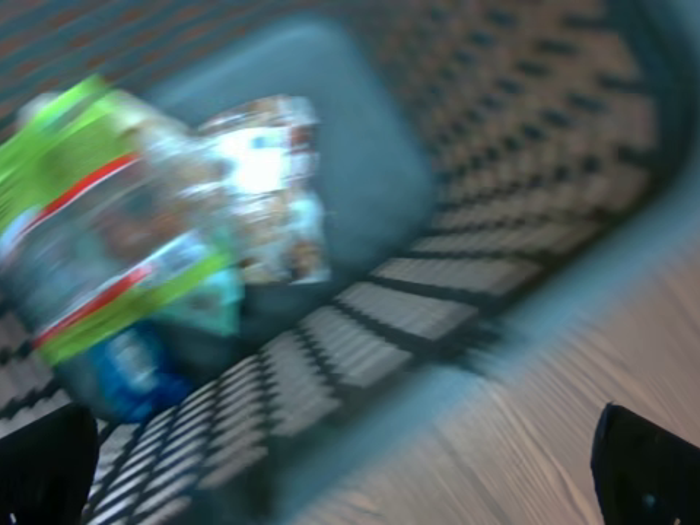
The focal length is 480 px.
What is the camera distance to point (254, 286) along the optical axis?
1.315 feet

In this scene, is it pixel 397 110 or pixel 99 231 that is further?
pixel 397 110

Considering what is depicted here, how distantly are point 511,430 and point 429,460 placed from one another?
8.6cm

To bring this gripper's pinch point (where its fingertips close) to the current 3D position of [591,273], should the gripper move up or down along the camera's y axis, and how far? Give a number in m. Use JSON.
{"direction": "up", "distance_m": 0.030}

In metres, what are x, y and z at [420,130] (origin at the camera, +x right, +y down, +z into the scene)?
(0.061, -0.114, 0.411)

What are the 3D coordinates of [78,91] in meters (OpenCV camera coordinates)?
(-0.211, -0.133, 0.361)

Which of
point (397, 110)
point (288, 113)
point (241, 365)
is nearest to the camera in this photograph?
point (241, 365)

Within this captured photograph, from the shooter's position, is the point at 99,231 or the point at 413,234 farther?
the point at 413,234

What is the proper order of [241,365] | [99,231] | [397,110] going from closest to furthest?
[99,231]
[241,365]
[397,110]

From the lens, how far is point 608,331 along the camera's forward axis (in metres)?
0.487

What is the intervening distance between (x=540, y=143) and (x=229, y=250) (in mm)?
236

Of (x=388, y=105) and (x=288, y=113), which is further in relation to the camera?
(x=388, y=105)

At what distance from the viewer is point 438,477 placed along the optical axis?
44.8cm

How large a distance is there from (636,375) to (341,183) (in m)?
0.361

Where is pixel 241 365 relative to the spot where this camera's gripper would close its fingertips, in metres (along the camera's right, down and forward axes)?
(-0.083, 0.046, 0.273)

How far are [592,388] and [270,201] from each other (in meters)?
0.369

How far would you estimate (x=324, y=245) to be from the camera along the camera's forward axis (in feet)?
1.362

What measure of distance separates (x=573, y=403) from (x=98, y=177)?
1.559ft

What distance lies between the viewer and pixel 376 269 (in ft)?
1.309

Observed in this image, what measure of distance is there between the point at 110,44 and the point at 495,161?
12.32 inches

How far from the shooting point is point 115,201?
1.112 feet

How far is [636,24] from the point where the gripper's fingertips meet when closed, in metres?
0.220

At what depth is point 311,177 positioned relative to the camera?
16.42 inches

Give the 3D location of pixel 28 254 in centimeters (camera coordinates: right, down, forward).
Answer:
(-23.1, -0.6, 33.3)

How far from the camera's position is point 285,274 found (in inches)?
15.97

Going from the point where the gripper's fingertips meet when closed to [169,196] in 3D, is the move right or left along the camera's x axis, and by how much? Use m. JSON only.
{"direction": "left", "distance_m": 0.133}

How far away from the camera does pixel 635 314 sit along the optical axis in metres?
0.493
